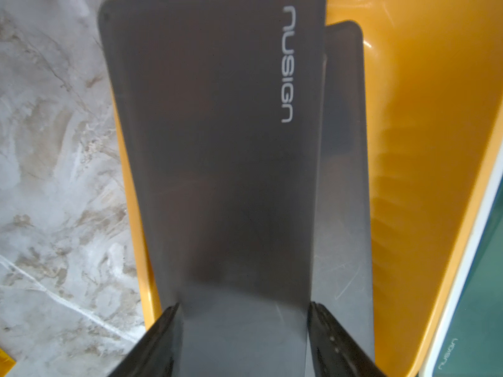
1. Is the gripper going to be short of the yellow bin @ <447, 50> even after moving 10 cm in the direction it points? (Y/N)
N
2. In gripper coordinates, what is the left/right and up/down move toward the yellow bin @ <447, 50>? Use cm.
Right: 9.6 cm, up: 10.1 cm
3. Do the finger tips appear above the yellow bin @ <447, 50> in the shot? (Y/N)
N
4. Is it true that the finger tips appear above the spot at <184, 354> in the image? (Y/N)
Y
